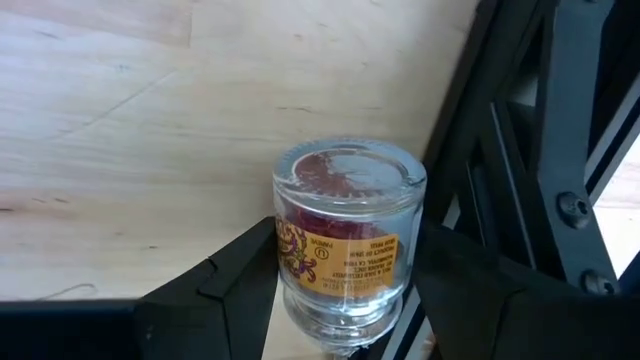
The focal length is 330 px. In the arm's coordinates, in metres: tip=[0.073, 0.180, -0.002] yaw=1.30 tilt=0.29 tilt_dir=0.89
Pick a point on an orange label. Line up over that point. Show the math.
Orange label: pixel (343, 268)
Going straight down, the gripper lands at: (349, 233)
Error right in the image ≈ -0.012 m
Error up in the image ≈ 0.013 m, after correcting for the viewing angle (in raw pixels, the point is below the landing spot)
Image right, in the arm's axes = (cos(yaw), sin(yaw)) = (cos(1.30), sin(1.30)) = (0.267, 0.964)
Image up, in the arm's axes = (-sin(yaw), cos(yaw)) = (-0.964, 0.267)
Move = error right · image right + error up · image up = -0.012 · (0.267, 0.964) + 0.013 · (-0.964, 0.267) = (-0.016, -0.008) m
Goal = tip + move = (0.073, 0.180) + (-0.016, -0.008) = (0.057, 0.172) m
Length of the move = √((-0.016)² + (-0.008)²) = 0.018 m
Already lined up (within 0.02 m)? 0.018 < 0.02, so yes
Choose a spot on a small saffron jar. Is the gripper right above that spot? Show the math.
Small saffron jar: pixel (350, 181)
Going straight down, the gripper lands at: (349, 233)
Error right in the image ≈ -0.007 m
Error up in the image ≈ 0.030 m
Image right, in the arm's axes = (cos(yaw), sin(yaw)) = (cos(1.30), sin(1.30)) = (0.267, 0.964)
Image up, in the arm's axes = (-sin(yaw), cos(yaw)) = (-0.964, 0.267)
Move = error right · image right + error up · image up = -0.007 · (0.267, 0.964) + 0.030 · (-0.964, 0.267) = (-0.031, 0.001) m
Goal = tip + move = (0.073, 0.180) + (-0.031, 0.001) = (0.042, 0.181) m
Length of the move = √((-0.031)² + 0.001²) = 0.031 m
Lined up (within 0.02 m)? 0.031 ≥ 0.02, so no
